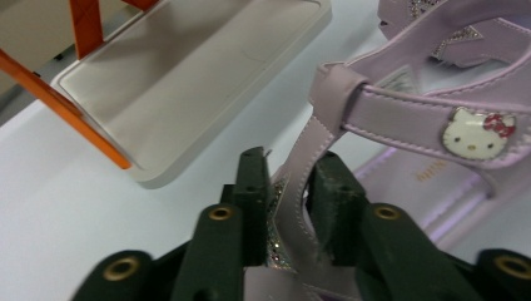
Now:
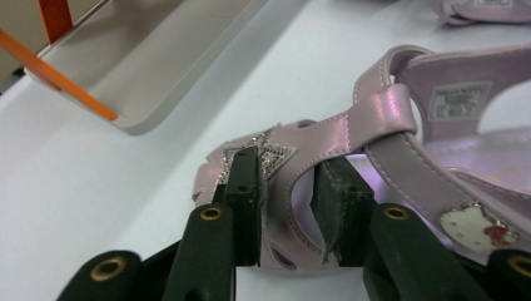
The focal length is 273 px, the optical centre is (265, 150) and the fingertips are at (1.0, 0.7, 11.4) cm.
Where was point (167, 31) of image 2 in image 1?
[196, 65]
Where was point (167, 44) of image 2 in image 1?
[194, 81]
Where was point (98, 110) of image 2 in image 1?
[109, 155]
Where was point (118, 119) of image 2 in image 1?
[131, 169]
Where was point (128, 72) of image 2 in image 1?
[149, 109]
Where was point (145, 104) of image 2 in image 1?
[162, 155]
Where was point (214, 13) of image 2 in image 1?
[249, 52]
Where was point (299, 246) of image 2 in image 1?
out of view
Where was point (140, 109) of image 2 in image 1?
[156, 160]
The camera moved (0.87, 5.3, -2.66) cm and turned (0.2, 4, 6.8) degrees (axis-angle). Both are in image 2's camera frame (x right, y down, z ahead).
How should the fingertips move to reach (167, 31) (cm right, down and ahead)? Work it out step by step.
Match in image 1: (196, 65)
Lens distortion: small
Corrected for the turn = (196, 65) rotated by (-0.2, -4, -6.8) degrees = (166, 74)
Shift in y = 74 - 31 = 43 px
Pixels from centre = 74 - 150 = -76 px
Depth = (focal length * move down - pixels from centre * move ahead) / shift = (273 * 5.3 - (-76) * (-2.66)) / 43 = (1446.9 - 202.16) / 43 = 1244.74 / 43 = 28.9 cm
Right of the camera: about -10.5 cm
Down from the camera: about -12.7 cm
From the fingertips = (right, down, depth) - fingertips = (-10.5, -12.7, 28.9) - (1.0, 0.7, 11.4) = (-11.5, -13.4, 17.5) cm
Between the fingers? no
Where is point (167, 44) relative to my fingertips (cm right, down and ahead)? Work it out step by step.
Match in image 1: (194, 81)
Lens distortion: small
Corrected for the turn = (194, 81) rotated by (-0.2, -4, -6.8) degrees = (165, 91)
Shift in y = 91 - 44 = 47 px
Pixels from centre = 91 - 150 = -59 px
Depth = (focal length * move down - pixels from centre * move ahead) / shift = (273 * 5.3 - (-59) * (-2.66)) / 47 = (1446.9 - 156.94) / 47 = 1289.96 / 47 = 27.4 cm
Right of the camera: about -10.0 cm
Down from the camera: about -10.7 cm
From the fingertips = (right, down, depth) - fingertips = (-10.0, -10.7, 27.4) - (1.0, 0.7, 11.4) = (-11.0, -11.4, 16.0) cm
Between the fingers? no
